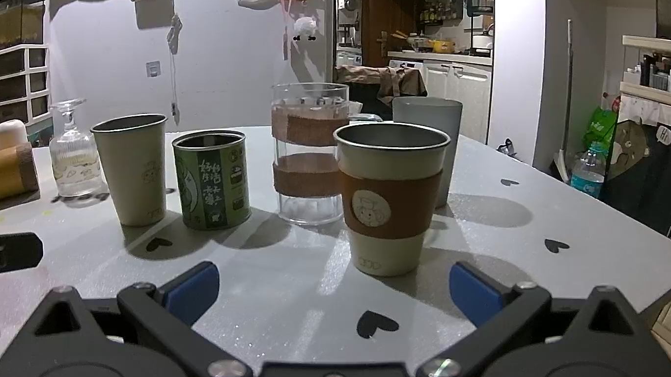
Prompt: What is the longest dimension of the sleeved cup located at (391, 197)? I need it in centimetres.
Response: It's about 12.0 centimetres long.

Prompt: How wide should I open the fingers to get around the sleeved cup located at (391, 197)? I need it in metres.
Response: It's about 0.065 metres across.

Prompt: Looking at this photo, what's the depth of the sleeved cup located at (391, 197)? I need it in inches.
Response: Approximately 9.1 inches.

